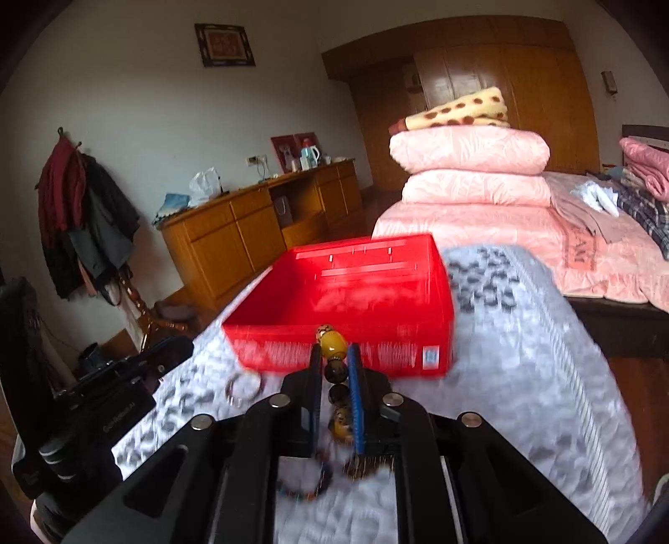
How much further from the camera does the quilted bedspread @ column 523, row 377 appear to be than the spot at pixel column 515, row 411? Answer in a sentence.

The difference in camera distance, the quilted bedspread @ column 523, row 377 minus the spot at pixel column 515, row 411, is 25 mm.

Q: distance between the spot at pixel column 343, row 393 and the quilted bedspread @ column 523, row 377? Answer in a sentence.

The spot at pixel column 343, row 393 and the quilted bedspread @ column 523, row 377 are 193 mm apart.

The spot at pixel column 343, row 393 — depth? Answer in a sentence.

The estimated depth of the spot at pixel column 343, row 393 from the camera is 114 mm.

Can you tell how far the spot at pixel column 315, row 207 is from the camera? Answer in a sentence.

The spot at pixel column 315, row 207 sits 2460 mm from the camera.

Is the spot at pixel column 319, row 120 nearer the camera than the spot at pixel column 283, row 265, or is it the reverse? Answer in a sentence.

Between the spot at pixel column 319, row 120 and the spot at pixel column 283, row 265, the one that comes first in depth is the spot at pixel column 283, row 265.

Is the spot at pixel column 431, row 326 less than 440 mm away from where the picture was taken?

yes

